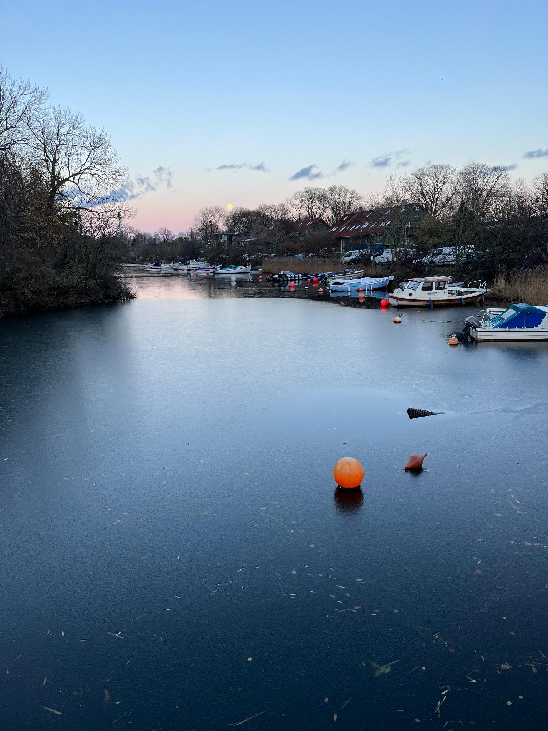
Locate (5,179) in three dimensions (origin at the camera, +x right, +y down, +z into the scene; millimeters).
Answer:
(-11914, -8262, 23656)

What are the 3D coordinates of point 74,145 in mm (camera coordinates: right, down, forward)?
(-12352, -13586, 32969)

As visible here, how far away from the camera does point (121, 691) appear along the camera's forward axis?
12.0 feet

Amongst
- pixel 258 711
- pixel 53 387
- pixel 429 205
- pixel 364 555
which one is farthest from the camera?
pixel 429 205

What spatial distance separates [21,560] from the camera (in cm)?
522

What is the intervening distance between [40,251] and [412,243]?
31.2 m

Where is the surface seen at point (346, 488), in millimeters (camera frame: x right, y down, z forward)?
(903, 1525, 6605)

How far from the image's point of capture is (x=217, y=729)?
337 centimetres

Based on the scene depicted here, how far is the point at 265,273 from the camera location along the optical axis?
64375mm

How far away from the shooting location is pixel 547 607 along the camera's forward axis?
4.41m

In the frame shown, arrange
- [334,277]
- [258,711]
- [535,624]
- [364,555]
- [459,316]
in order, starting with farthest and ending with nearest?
[334,277]
[459,316]
[364,555]
[535,624]
[258,711]

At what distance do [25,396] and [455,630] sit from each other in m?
9.97

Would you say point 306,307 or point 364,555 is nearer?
point 364,555

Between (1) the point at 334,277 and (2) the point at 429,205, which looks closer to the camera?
(1) the point at 334,277

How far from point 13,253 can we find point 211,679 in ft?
82.6

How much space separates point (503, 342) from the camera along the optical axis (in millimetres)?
16797

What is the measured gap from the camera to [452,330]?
64.1ft

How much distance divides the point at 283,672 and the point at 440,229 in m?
48.0

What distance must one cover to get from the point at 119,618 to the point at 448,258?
39289mm

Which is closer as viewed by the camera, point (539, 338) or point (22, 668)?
point (22, 668)

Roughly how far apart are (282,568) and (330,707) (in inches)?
61.4

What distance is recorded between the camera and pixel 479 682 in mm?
3676

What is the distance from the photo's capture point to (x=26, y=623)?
433cm
